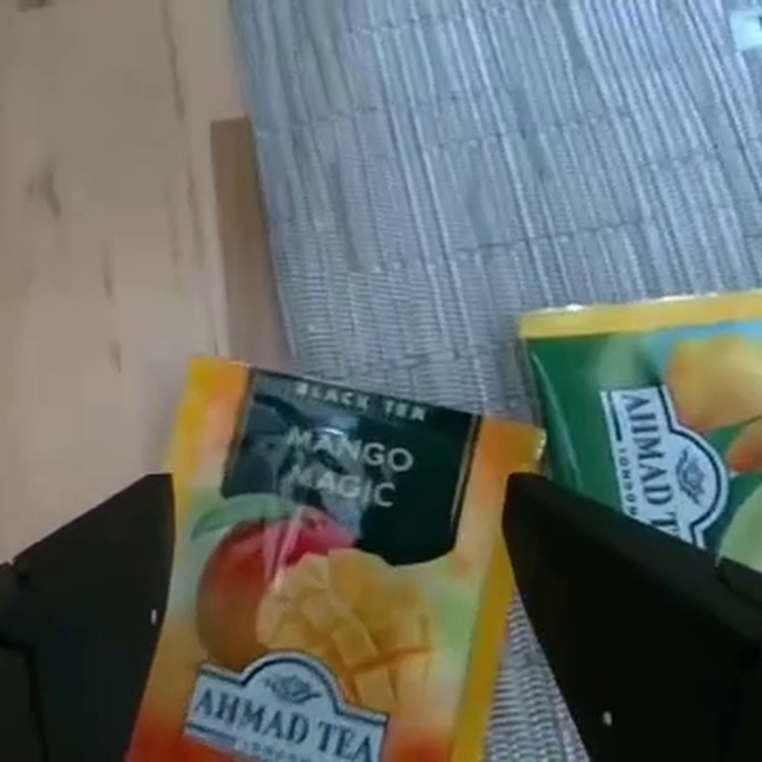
### Is the TCP nearer the yellow-green packet at (748, 409) or the yellow-orange tea packet at (329, 657)?
A) the yellow-orange tea packet
B) the yellow-green packet
A) the yellow-orange tea packet

